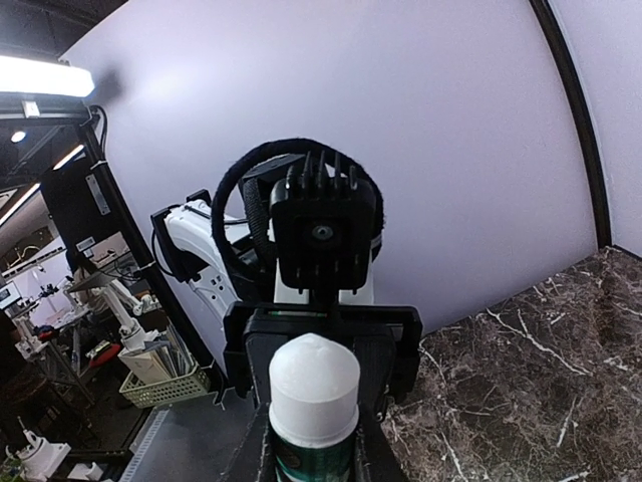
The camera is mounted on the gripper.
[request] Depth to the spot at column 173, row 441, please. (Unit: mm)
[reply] It's roughly 649 mm from the lens.
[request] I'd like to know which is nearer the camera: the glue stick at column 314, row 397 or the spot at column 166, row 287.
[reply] It looks like the glue stick at column 314, row 397 is nearer.
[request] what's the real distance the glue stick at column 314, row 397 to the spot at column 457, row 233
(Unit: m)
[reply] Around 0.66 m.
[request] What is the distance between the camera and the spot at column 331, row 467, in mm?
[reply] 76 mm, roughly.
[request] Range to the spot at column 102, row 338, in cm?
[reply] 283 cm from the camera.
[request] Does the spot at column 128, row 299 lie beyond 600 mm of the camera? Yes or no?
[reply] yes
